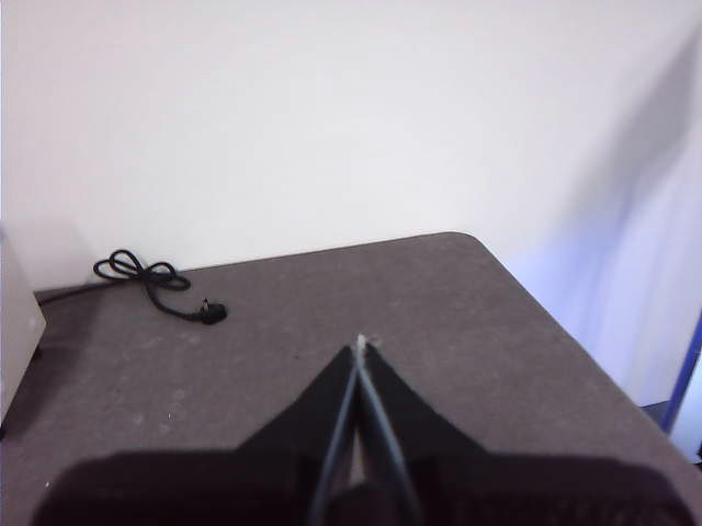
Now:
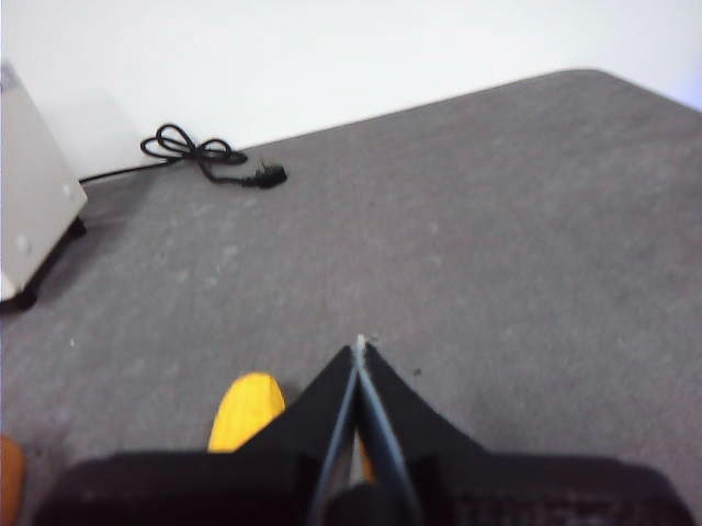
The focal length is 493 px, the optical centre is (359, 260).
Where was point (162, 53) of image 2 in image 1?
[125, 195]
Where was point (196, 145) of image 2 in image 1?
[144, 268]
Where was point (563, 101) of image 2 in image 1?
[446, 267]
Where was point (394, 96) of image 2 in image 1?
[319, 239]
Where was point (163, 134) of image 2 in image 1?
[116, 258]
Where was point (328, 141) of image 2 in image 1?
[262, 276]
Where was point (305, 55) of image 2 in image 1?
[249, 206]
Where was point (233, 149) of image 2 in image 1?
[177, 272]
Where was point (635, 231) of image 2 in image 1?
[477, 412]
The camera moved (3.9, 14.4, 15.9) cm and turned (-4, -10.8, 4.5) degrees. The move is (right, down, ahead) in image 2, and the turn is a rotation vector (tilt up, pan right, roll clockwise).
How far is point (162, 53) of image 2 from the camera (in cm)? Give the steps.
In image 1: (125, 195)
Lens distortion: small
With the camera's turn undone = (125, 195) rotated by (4, 10.8, -4.5) degrees = (224, 179)
Parallax in y = 179 - 53 = 126 px
Pixels from centre = 179 - 260 = -81 px
Depth = (focal length · move down - pixels from centre · move ahead) / parallax = (493 · 14.4 - (-81) · 15.9) / 126 = (7099.2 - (-1287.9)) / 126 = 8387.1 / 126 = 66.6 cm
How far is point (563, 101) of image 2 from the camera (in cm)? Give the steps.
In image 1: (446, 267)
Lens distortion: small
With the camera's turn undone = (446, 267) rotated by (4, 10.8, -4.5) degrees = (545, 221)
Parallax in y = 221 - 101 = 120 px
Pixels from centre = 221 - 260 = -39 px
Depth = (focal length · move down - pixels from centre · move ahead) / parallax = (493 · 14.4 - (-39) · 15.9) / 120 = (7099.2 - (-620.1)) / 120 = 7719.3 / 120 = 64.3 cm
